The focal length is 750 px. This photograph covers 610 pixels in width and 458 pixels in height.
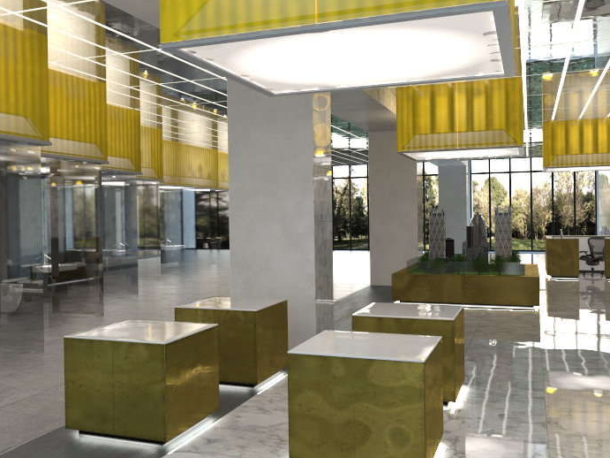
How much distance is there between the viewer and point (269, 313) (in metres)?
11.4

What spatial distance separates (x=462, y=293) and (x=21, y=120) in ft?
42.5

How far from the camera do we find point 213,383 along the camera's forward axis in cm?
917

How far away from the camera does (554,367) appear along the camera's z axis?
13100 mm

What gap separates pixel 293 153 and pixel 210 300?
3.33 m

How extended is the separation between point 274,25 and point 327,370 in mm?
3272

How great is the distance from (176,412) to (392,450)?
2.34m

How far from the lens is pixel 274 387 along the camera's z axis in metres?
11.1

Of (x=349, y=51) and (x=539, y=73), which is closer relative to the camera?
(x=349, y=51)

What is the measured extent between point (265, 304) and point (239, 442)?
334 cm

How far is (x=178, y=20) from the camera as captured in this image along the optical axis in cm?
711

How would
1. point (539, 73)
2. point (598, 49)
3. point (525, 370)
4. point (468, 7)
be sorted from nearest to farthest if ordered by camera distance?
point (468, 7) → point (525, 370) → point (598, 49) → point (539, 73)

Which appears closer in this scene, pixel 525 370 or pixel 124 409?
pixel 124 409

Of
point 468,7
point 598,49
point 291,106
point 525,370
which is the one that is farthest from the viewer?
point 598,49

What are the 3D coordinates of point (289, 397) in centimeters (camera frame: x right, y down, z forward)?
(-18, 165, 753)

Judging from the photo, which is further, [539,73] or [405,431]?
[539,73]

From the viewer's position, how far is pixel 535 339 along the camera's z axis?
52.4 feet

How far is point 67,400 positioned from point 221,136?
974 inches

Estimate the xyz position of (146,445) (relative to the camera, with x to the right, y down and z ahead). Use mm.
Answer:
(-1727, 2366, 8088)

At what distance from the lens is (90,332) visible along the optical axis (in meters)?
8.53

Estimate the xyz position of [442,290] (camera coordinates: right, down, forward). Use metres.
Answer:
(3.57, 1.64, 21.31)

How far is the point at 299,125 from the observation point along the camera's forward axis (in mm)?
13728

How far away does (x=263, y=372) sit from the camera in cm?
1104
